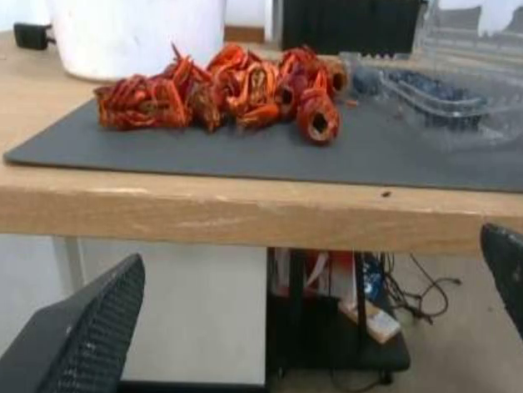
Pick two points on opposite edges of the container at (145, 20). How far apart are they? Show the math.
True span ≈ 18.2 cm
Opposite edges: (52, 16), (223, 24)
Span in pixels = √((223 - 52)² + (24 - 16)²) = 171 px
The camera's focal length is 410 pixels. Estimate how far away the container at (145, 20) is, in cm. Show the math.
Distance from the camera = focal length · true span / span in pixels = 410 · 18.2 / 171 = 43.6 cm
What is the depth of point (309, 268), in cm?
135.1
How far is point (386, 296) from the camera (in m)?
1.445
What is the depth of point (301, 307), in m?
1.286
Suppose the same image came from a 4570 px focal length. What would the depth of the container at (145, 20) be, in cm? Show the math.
Distance from the camera = focal length · true span / span in pixels = 4570 · 18.2 / 171 = 486.4 cm
